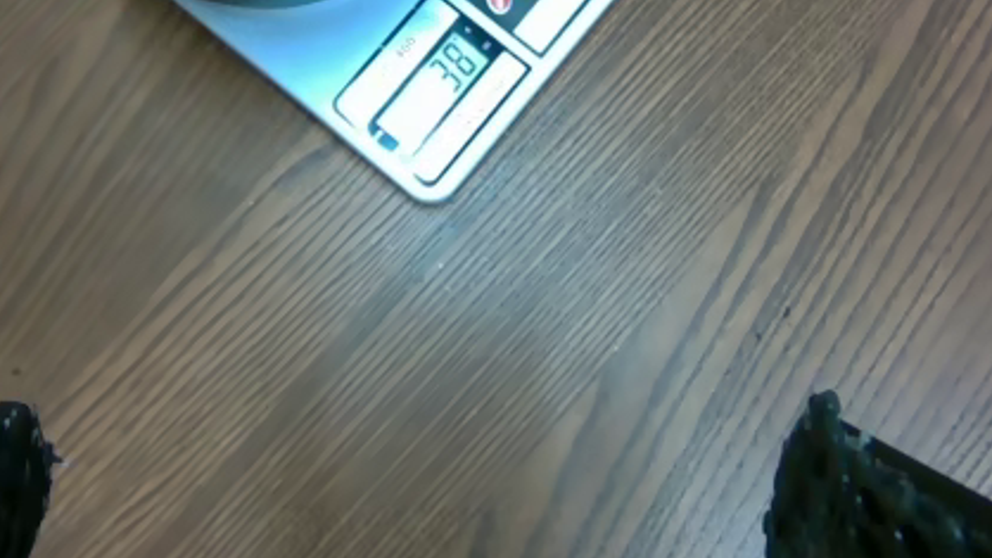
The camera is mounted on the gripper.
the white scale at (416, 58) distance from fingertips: 24.7 cm
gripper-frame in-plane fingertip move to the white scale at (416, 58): left 0.3 cm, down 2.7 cm
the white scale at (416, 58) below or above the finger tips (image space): above
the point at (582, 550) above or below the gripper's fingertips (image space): below
